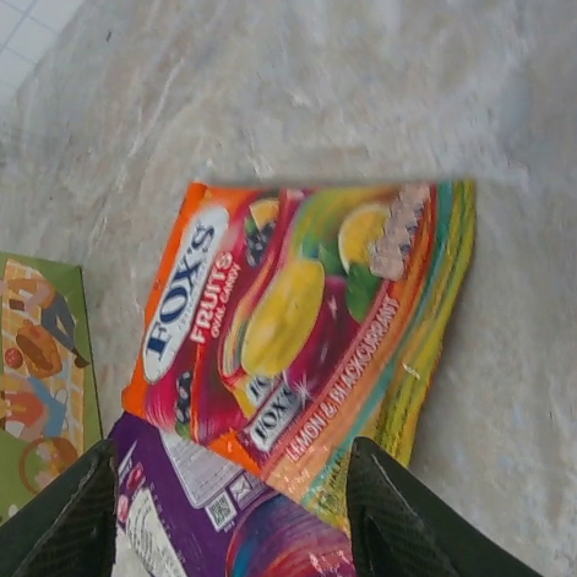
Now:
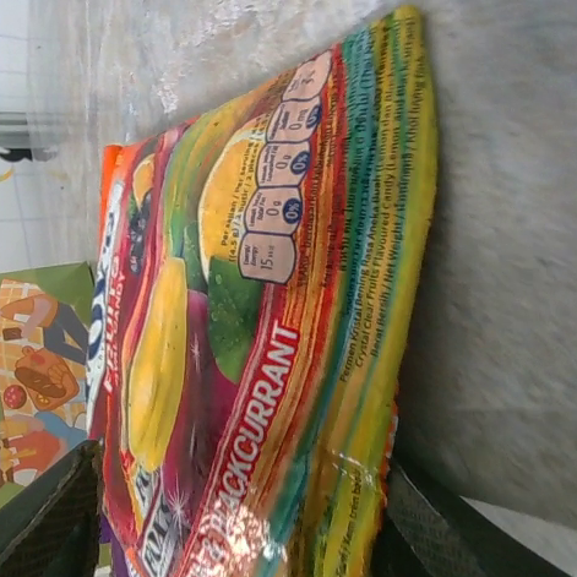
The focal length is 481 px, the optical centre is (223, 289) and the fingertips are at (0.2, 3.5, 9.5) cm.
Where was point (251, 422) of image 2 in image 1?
[369, 342]
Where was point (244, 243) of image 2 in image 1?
[374, 258]
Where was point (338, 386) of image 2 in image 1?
[415, 331]
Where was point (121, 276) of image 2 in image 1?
[237, 266]
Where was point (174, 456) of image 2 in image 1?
[302, 362]
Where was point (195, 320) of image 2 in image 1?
[334, 290]
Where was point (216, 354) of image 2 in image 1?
[349, 308]
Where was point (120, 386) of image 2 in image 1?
[224, 335]
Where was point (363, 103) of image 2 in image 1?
[445, 213]
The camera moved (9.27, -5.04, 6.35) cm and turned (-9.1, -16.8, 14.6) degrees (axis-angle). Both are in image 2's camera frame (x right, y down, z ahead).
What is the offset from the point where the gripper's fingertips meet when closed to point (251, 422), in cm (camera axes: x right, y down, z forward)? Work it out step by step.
In image 1: (369, 342)
Lens distortion: small
Corrected for the turn = (369, 342) rotated by (9.1, 16.8, -14.6) degrees = (543, 204)
Shift in x = 543 - 251 = 292 px
Pixels from centre = 543 - 223 = 320 px
Depth = (focal length * move right - pixels from centre * move ahead) / shift = (481 * 9.27 - 320 * 6.35) / 292 = (4458.87 - 2032) / 292 = 2426.87 / 292 = 8.3 cm
Right of the camera = (x - centre x) * depth / focal length = (251 - 223) * 8.3 / 481 = 0.5 cm
Down from the camera = (y - centre y) * depth / focal length = (422 - 289) * 8.3 / 481 = 2.3 cm
Offset = (right, down, depth) - fingertips = (0.5, 2.3, 8.3) - (0.2, 3.5, 9.5) = (0.3, -1.2, -1.2) cm
Is that point where the fingertips would close? maybe
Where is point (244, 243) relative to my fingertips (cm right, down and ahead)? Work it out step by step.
In image 1: (374, 258)
Lens distortion: small
Corrected for the turn = (374, 258) rotated by (9.1, 16.8, -14.6) degrees = (530, 104)
Shift in x = 530 - 244 = 286 px
Pixels from centre = 530 - 223 = 307 px
Depth = (focal length * move right - pixels from centre * move ahead) / shift = (481 * 9.27 - 307 * 6.35) / 286 = (4458.87 - 1949.45) / 286 = 2509.42 / 286 = 8.8 cm
Right of the camera = (x - centre x) * depth / focal length = (244 - 223) * 8.8 / 481 = 0.4 cm
Down from the camera = (y - centre y) * depth / focal length = (243 - 289) * 8.8 / 481 = -0.8 cm
Offset = (right, down, depth) - fingertips = (0.4, -0.8, 8.8) - (0.2, 3.5, 9.5) = (0.2, -4.3, -0.7) cm
Is that point where the fingertips would close? no
